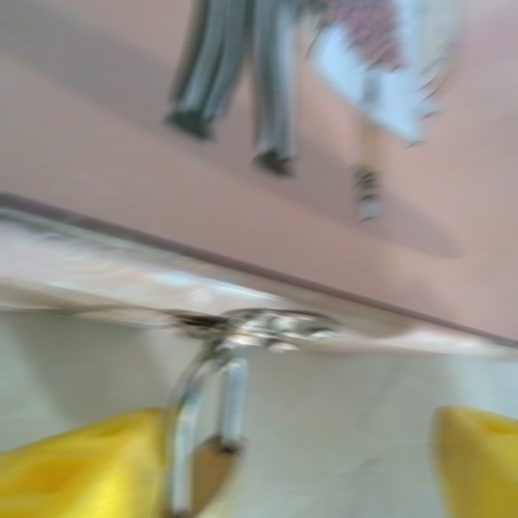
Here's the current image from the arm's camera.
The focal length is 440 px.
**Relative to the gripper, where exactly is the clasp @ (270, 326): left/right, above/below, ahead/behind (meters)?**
0.005 metres to the left, 0.030 metres up, 0.005 metres back

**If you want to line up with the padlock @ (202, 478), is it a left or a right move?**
Left

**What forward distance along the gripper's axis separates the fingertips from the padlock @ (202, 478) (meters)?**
0.008 metres

